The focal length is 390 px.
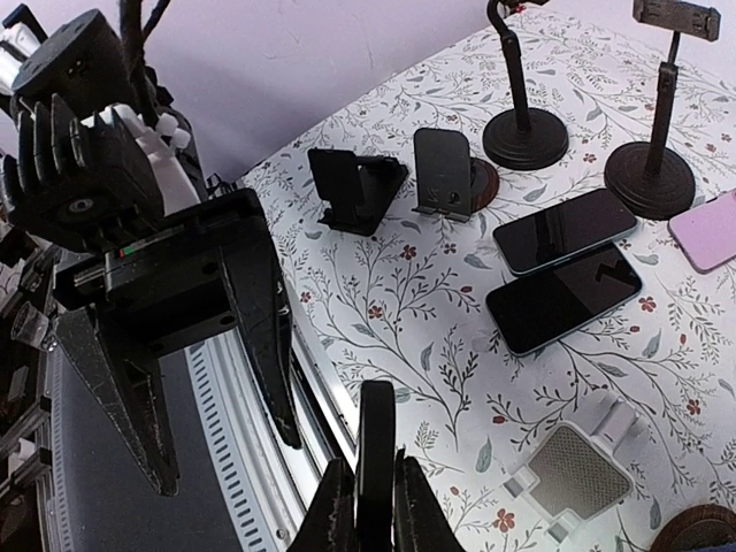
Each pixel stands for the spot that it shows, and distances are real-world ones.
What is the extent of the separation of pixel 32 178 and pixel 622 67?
2.265 ft

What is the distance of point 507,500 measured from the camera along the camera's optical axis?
263 mm

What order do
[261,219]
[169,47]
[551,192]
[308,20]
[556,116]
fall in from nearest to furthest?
[261,219] → [551,192] → [556,116] → [169,47] → [308,20]

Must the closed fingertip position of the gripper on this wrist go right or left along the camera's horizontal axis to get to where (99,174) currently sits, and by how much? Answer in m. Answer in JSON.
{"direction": "left", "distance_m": 0.065}

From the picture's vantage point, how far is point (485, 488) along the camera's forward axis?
275mm

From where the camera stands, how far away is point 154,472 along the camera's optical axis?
0.12 meters

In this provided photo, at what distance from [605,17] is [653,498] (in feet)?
2.43

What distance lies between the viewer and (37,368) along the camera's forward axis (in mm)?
631

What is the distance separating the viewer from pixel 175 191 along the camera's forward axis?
6.26 inches

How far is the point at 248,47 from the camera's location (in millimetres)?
572

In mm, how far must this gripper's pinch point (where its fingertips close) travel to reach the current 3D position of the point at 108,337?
112

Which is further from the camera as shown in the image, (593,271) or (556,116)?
(556,116)

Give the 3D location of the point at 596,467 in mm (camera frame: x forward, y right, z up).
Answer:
(181, 131, -112)

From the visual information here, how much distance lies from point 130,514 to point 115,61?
0.50 metres

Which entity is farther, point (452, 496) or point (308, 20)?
point (308, 20)

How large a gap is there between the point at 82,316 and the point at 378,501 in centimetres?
12.6

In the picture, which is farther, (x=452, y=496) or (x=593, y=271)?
(x=593, y=271)

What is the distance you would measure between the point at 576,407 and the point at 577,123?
0.36m

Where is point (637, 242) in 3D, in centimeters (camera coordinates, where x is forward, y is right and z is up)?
(33.1, 27.0, 3.2)

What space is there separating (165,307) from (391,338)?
0.825ft

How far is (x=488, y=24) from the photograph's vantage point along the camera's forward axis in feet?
2.39

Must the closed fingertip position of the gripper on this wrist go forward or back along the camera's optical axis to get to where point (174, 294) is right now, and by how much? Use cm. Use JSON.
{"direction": "forward", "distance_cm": 5.2}

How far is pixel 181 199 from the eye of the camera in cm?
16.2

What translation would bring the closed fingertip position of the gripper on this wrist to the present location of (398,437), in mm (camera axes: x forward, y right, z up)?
(232, 25, -92)

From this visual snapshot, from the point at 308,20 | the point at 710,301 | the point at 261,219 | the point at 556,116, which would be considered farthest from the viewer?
the point at 308,20

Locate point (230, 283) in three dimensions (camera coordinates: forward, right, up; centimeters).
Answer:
(13.5, -5.0, -0.4)

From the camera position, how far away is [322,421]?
0.36 meters
